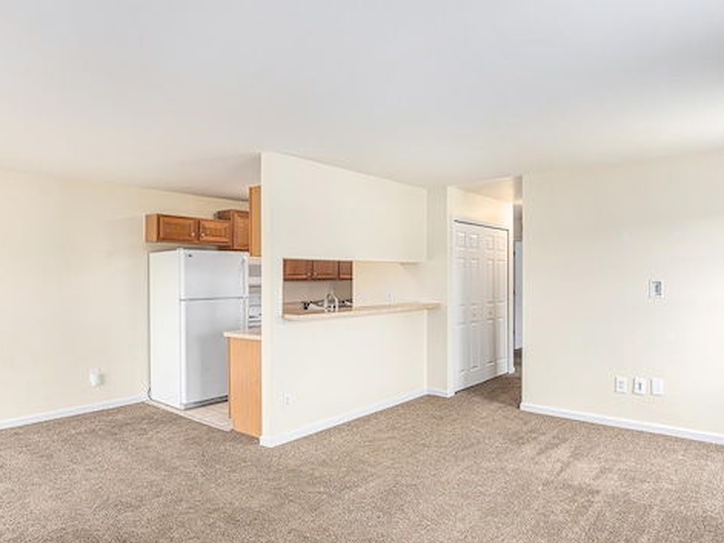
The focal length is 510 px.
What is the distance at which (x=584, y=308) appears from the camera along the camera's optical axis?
4.56 meters

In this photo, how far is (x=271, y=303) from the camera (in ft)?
14.0

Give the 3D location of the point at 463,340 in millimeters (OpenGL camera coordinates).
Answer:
(1208, -817, -5984)

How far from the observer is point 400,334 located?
18.3ft

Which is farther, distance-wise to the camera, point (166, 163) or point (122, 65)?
point (166, 163)

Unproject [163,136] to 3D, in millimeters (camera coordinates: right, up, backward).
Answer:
(-1385, 956, -3757)

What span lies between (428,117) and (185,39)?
151 cm

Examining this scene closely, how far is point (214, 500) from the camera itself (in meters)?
3.25

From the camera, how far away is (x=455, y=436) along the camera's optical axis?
4.31m

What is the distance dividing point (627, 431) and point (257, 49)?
4.10 metres

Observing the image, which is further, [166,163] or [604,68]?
[166,163]

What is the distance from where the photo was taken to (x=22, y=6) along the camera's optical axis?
1989 millimetres

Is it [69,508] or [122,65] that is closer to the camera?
[122,65]

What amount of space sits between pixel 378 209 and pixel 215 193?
2.10 metres

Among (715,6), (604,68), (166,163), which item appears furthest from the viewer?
(166,163)

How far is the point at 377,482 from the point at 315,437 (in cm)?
111

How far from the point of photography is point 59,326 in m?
5.39

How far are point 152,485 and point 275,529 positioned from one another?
114cm

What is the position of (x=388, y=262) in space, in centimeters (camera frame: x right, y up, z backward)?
(32, 11, -598)

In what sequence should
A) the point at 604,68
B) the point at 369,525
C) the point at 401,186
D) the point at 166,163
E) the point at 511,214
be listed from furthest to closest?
the point at 511,214 > the point at 401,186 > the point at 166,163 > the point at 369,525 > the point at 604,68

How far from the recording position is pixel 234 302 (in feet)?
19.7

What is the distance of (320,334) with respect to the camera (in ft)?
15.4

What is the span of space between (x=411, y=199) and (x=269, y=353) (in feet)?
7.98
